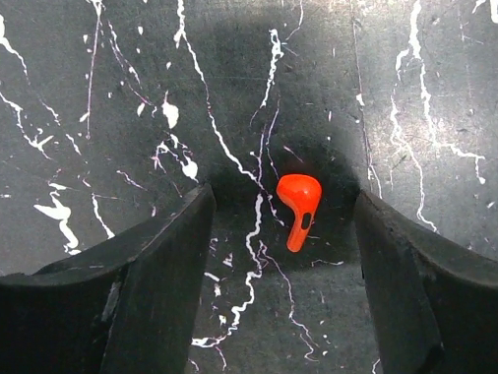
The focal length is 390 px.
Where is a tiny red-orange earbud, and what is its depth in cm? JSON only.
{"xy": [299, 192], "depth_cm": 14.3}
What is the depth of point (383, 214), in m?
0.112
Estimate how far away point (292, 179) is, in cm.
14.6
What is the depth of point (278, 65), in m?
0.137
